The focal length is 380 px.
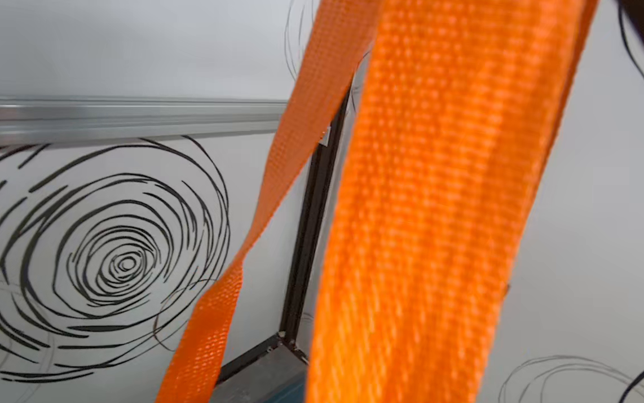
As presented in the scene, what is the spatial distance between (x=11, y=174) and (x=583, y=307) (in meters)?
0.611

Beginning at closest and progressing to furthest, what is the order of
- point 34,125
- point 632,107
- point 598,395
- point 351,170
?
point 351,170 < point 34,125 < point 632,107 < point 598,395

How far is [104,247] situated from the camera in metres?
0.436

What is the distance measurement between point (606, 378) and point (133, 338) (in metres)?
0.606

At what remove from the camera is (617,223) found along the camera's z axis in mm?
403

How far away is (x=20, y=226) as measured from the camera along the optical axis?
36.8 centimetres

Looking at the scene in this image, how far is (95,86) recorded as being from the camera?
36.8 cm

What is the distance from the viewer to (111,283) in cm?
45.9

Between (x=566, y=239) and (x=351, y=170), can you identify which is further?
(x=566, y=239)

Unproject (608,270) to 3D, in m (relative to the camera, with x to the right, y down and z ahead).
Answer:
(0.328, 0.075, 0.412)

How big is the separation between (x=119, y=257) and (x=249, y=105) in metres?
0.234

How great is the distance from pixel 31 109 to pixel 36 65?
0.120 feet

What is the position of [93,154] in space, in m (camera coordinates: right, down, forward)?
(-0.227, -0.042, 0.393)

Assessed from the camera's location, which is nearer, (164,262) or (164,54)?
(164,54)

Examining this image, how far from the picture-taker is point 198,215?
518mm

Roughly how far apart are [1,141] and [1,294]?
0.517ft

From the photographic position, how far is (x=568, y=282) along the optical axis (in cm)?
44.1

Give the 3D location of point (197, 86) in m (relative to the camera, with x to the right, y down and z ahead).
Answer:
(-0.139, -0.118, 0.446)

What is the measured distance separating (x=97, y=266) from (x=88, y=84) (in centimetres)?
19.0

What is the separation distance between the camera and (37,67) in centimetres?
33.2

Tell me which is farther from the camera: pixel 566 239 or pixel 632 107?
pixel 566 239

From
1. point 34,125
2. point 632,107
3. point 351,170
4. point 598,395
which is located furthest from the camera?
point 598,395

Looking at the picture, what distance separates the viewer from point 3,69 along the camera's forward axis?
31.7 centimetres
